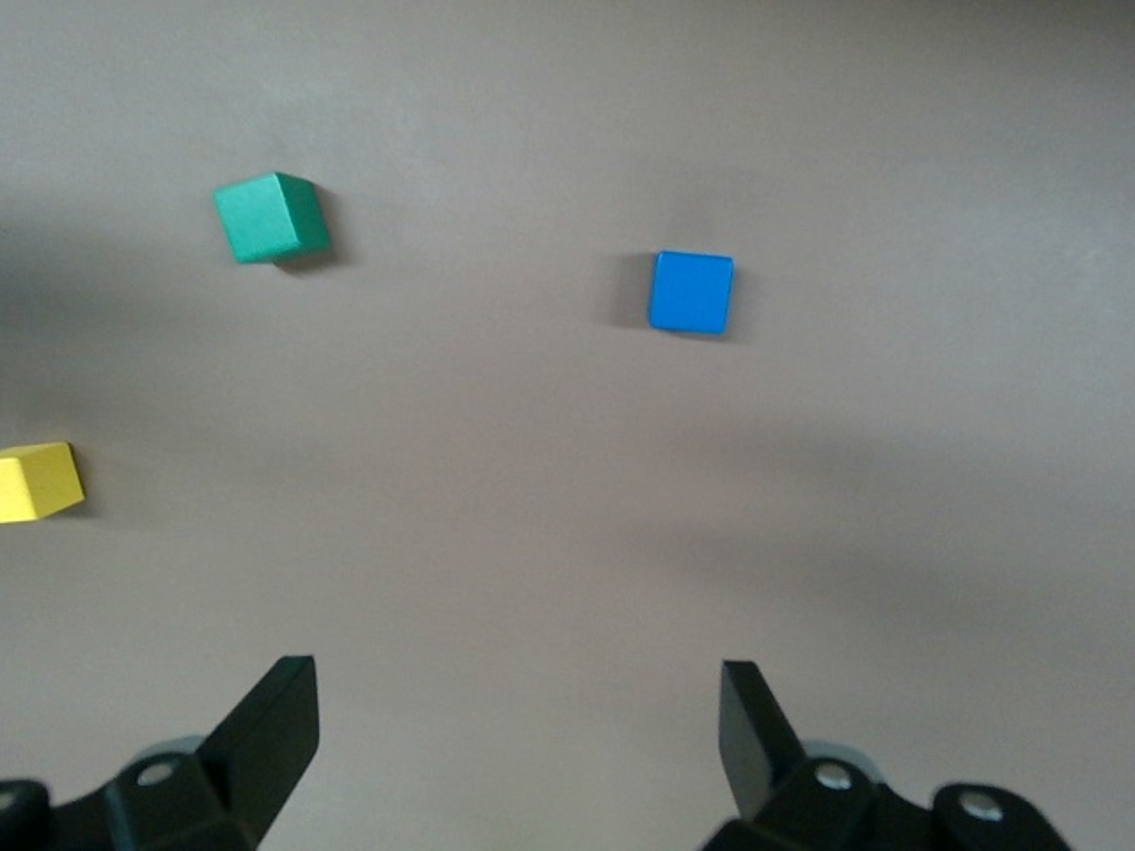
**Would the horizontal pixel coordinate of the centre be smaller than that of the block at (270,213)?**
No.

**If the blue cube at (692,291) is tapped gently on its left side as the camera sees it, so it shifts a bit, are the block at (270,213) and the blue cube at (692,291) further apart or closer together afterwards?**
Further apart.

